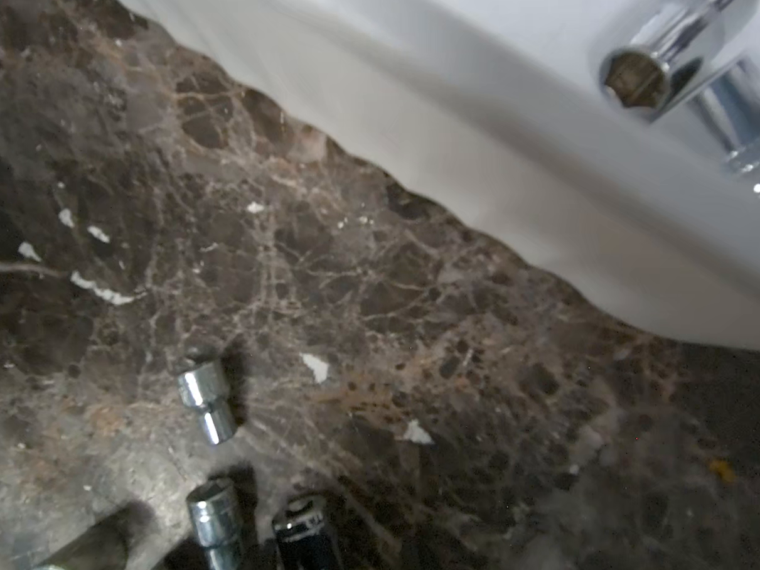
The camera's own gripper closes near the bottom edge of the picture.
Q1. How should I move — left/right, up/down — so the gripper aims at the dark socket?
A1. 0.5 centimeters left and 0.1 centimeters down should do it.

